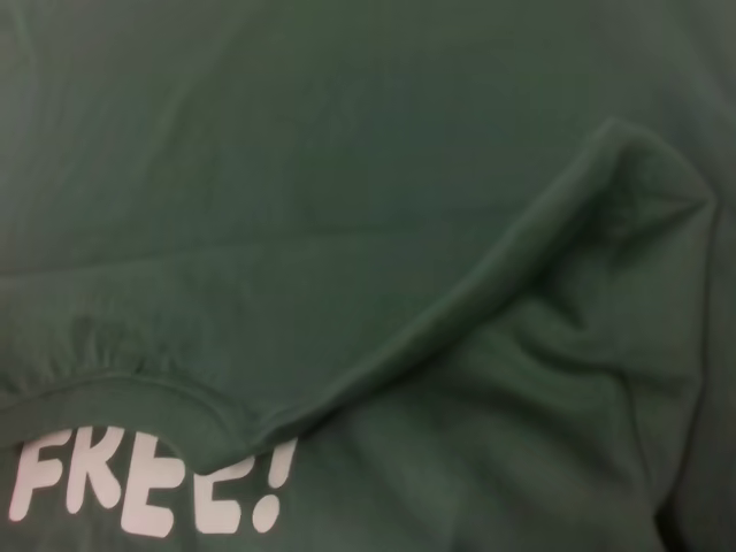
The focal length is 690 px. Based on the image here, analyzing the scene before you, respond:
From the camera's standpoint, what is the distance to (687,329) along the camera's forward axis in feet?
0.731

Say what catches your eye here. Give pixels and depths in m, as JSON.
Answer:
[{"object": "shirt", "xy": [346, 173], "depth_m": 0.313}]

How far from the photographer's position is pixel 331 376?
0.282 meters

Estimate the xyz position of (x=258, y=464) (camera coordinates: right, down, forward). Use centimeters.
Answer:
(-4.8, 7.6, 28.6)

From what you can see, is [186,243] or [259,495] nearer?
[259,495]

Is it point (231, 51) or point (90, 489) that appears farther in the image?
point (231, 51)

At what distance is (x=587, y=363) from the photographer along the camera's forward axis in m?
0.232

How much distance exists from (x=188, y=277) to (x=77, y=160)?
13.5cm

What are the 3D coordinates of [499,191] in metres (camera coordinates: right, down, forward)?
(0.049, -0.034, 0.272)

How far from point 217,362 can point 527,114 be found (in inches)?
6.73

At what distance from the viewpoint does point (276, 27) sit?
0.369 m

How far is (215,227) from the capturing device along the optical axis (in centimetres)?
34.3

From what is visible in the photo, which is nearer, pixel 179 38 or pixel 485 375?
pixel 485 375

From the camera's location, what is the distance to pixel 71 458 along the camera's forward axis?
13.37 inches

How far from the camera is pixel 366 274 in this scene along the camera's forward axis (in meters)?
0.290

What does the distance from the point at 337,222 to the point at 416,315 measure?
63 millimetres

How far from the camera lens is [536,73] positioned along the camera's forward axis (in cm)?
28.1

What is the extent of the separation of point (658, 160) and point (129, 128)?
29.3 cm
